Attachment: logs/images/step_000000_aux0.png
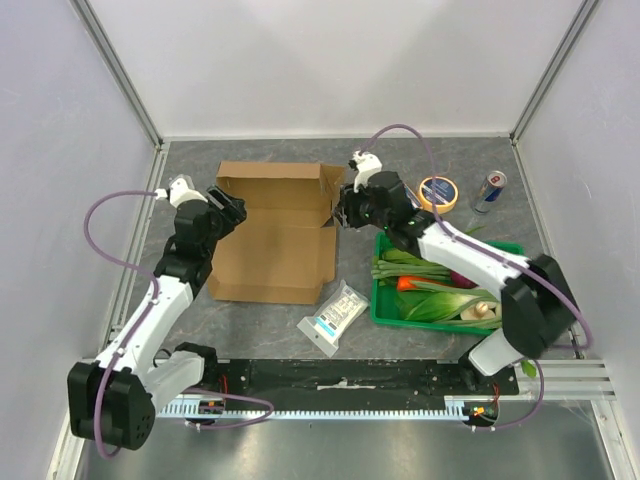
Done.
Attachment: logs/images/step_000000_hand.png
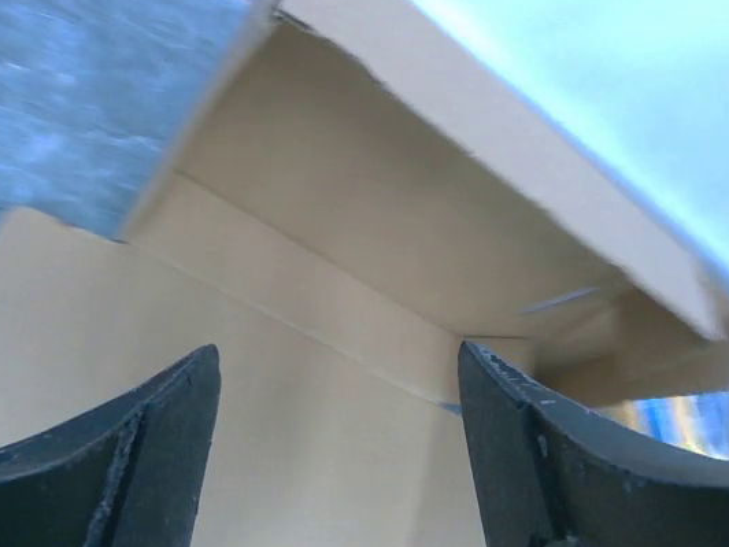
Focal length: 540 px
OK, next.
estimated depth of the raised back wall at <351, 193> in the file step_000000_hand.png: 30.6 cm
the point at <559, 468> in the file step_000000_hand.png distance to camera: 8.3 cm
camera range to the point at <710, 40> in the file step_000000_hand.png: 50.9 cm
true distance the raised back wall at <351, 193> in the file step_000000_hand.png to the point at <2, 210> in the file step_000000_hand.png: 18.3 cm
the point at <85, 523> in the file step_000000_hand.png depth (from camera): 7.1 cm
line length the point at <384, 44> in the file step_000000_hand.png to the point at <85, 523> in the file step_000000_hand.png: 17.0 cm
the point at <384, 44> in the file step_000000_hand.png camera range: 18.9 cm
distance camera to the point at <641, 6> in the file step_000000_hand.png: 49.2 cm
